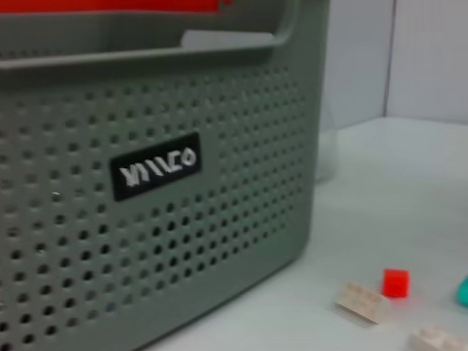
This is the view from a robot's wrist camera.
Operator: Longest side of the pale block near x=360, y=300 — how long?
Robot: 30 mm
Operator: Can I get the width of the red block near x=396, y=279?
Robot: 16 mm
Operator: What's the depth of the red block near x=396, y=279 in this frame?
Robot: 383 mm
